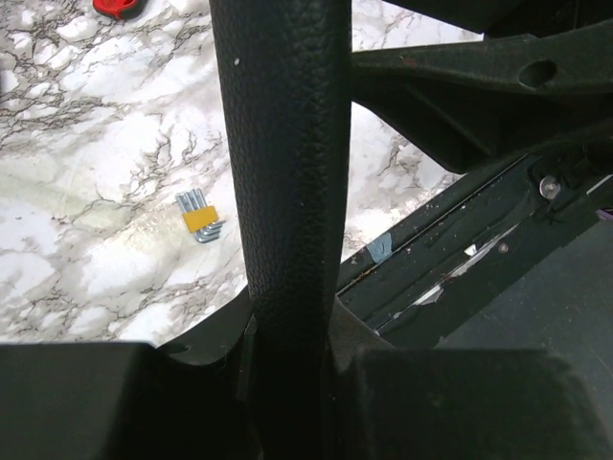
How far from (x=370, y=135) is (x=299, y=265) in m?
0.397

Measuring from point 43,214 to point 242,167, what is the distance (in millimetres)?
423

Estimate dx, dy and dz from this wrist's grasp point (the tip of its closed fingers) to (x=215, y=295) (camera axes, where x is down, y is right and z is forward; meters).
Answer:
(0.050, -0.099, 0.275)

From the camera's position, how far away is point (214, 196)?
0.418m

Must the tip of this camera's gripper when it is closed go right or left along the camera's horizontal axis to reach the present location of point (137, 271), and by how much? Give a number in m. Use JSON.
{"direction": "left", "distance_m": 0.182}

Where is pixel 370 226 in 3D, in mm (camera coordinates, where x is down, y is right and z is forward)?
(-10, 73, 447)

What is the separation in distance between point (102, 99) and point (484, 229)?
18.40 inches

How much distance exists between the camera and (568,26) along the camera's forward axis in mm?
136

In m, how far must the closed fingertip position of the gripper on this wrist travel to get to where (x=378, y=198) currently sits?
0.317

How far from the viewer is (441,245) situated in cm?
46.4

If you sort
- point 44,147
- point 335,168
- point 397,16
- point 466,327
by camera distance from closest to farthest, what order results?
point 335,168
point 44,147
point 397,16
point 466,327

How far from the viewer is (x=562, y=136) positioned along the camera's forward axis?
122mm

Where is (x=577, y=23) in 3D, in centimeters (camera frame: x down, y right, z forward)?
(-7.6, 9.6, 13.3)

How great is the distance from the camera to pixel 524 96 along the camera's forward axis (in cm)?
12.9

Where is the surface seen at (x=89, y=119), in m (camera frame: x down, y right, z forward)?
(-0.122, -0.233, 0.394)

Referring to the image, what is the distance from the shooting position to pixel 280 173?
0.061 metres

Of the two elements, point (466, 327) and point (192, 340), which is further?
point (466, 327)

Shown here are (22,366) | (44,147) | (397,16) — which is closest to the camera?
(22,366)

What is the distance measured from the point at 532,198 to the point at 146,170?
1.535ft

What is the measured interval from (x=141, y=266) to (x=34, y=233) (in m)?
0.114

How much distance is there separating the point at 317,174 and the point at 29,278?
450mm

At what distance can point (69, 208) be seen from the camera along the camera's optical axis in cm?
39.6

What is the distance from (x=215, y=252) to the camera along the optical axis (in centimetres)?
42.1

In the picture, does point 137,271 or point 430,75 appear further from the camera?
point 137,271

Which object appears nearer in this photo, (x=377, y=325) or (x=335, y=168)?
(x=335, y=168)

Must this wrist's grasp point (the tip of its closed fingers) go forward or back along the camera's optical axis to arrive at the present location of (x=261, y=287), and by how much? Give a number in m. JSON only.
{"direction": "back", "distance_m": 0.070}

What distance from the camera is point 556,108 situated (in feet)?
0.405
